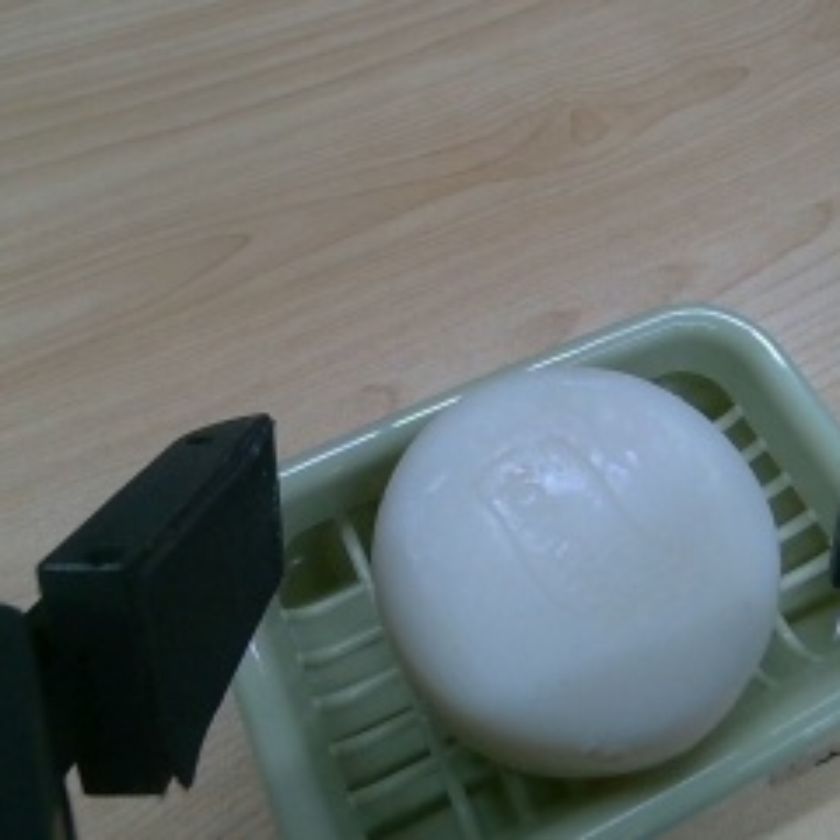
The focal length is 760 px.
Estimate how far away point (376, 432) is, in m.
0.146
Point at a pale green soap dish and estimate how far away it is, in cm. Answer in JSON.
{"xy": [372, 775], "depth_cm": 13.4}
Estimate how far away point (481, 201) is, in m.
0.214
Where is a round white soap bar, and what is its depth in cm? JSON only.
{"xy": [579, 533], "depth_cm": 11.7}
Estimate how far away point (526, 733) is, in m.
0.110
